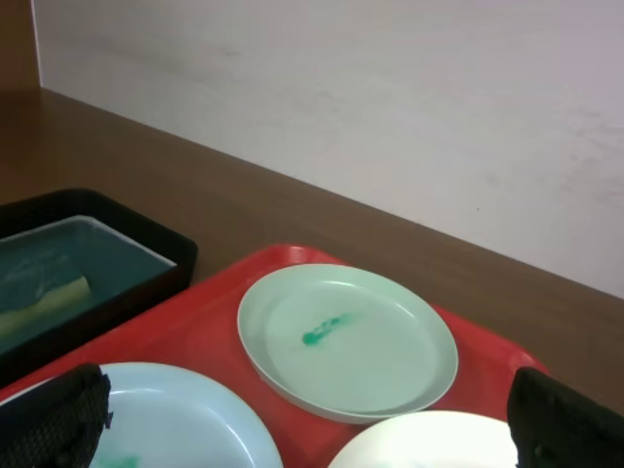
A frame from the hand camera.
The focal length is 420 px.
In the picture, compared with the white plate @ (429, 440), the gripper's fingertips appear higher.
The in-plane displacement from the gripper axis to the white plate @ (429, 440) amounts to 8.2 centimetres right and 17.2 centimetres down.
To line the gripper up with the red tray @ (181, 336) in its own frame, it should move 10.4 centimetres left and 15.0 centimetres down.
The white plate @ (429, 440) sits 22.9 centimetres from the gripper's fingertips.
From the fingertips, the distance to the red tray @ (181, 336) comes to 27.7 centimetres.
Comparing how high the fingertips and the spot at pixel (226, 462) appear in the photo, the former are higher.
